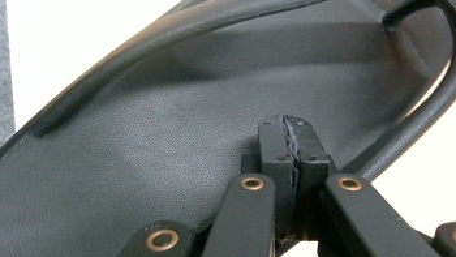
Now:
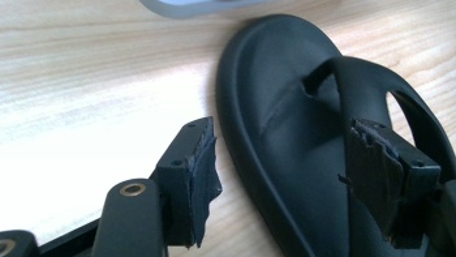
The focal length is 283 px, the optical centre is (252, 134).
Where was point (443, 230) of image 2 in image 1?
on the gripper
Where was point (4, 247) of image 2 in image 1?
on the gripper
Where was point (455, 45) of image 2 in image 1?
out of view
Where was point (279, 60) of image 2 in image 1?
out of view
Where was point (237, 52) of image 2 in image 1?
out of view
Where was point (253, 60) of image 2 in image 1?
out of view
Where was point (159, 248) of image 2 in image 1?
on the gripper
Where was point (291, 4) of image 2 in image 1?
out of view
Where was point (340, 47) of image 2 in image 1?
out of view
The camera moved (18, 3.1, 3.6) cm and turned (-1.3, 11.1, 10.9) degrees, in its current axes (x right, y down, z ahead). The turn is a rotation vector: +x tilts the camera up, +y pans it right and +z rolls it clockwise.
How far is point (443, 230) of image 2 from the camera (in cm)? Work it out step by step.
In image 1: it moves with the camera, so can't triangulate
Estimated depth ≈ 6.7 cm
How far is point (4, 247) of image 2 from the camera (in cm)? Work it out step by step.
In image 1: it moves with the camera, so can't triangulate
Estimated depth ≈ 5.3 cm
